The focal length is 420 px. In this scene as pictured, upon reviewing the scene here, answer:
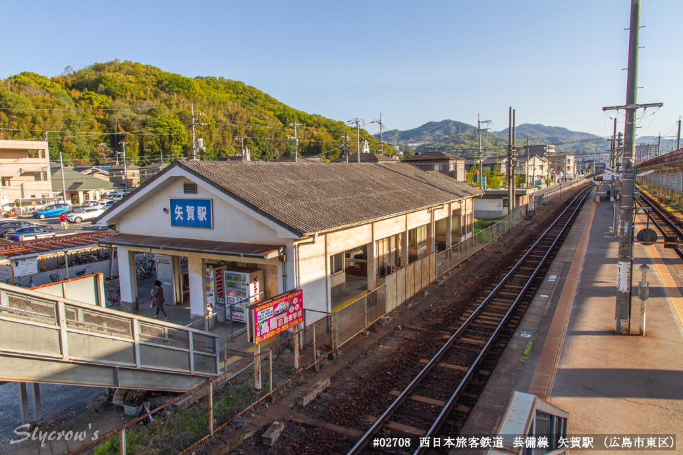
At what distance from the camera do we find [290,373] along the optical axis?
10.6 m

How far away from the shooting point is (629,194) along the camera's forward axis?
1230cm

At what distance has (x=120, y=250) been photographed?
51.2ft

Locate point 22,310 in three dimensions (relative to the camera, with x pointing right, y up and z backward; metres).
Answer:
(-5.07, -1.32, -6.71)

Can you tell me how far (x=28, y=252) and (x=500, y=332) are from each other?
19.7m

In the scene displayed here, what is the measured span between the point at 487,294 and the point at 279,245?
9795mm

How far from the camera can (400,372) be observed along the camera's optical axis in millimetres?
10883

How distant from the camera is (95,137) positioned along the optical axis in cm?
7438

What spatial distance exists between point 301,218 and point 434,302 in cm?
719

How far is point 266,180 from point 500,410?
10763 millimetres

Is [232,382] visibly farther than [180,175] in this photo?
No

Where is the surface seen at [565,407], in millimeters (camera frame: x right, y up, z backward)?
(4575, -3674, -8641)

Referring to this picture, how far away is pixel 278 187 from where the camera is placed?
1518 centimetres

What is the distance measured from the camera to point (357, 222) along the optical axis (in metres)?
14.1

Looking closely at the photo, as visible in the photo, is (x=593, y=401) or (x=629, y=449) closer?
(x=629, y=449)

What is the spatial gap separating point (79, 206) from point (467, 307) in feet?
160

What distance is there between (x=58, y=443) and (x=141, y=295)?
961 cm

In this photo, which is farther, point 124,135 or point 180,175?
point 124,135

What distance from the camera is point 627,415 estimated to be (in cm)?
830

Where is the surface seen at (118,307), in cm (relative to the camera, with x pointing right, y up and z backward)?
(-886, -317, -1683)

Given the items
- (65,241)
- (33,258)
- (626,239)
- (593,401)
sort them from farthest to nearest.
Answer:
(65,241)
(33,258)
(626,239)
(593,401)

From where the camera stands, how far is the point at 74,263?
20.1 metres

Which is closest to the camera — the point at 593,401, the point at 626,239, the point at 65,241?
the point at 593,401
